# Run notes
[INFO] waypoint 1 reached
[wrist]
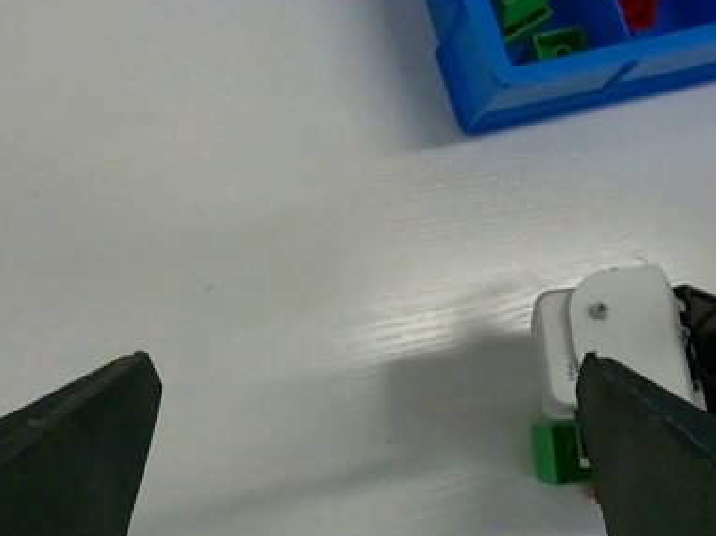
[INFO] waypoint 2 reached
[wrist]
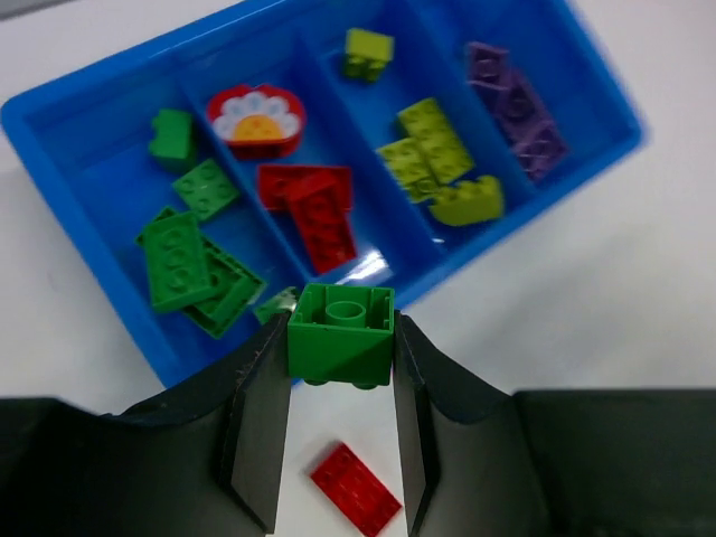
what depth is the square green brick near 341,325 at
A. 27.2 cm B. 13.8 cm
B.
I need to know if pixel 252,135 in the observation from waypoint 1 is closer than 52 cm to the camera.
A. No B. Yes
B.
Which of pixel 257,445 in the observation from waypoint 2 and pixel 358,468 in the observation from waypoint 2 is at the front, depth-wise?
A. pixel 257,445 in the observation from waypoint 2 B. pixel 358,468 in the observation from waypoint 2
A.
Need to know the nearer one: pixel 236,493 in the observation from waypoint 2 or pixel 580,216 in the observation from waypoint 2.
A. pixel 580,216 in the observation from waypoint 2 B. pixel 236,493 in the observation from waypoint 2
B.
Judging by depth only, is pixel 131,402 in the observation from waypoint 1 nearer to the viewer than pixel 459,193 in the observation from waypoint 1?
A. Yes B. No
A.
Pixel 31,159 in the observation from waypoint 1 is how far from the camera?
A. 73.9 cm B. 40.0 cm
B.
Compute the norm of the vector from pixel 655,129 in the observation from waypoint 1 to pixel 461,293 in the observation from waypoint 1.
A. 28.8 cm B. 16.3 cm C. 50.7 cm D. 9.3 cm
B.
